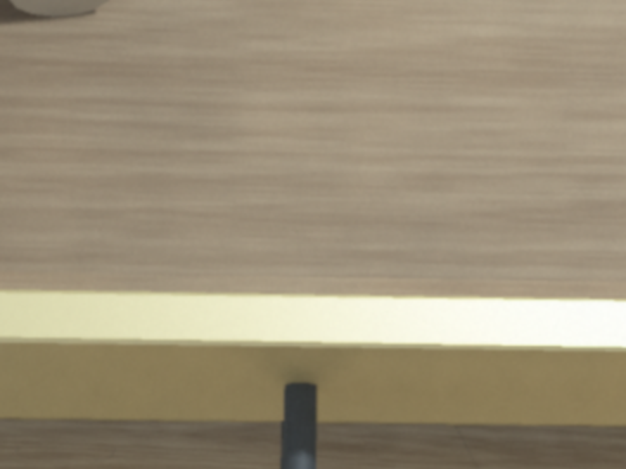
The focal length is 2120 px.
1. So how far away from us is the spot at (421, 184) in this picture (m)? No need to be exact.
0.56
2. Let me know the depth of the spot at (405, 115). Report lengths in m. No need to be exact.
0.57
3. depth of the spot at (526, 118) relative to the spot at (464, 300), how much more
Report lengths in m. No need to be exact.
0.10
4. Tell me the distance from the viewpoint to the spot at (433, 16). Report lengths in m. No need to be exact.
0.58
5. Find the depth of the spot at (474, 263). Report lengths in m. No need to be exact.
0.56
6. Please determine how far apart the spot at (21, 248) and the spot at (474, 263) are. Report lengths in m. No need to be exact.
0.12
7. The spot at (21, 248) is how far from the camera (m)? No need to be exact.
0.56
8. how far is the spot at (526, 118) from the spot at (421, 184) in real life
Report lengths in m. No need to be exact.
0.03
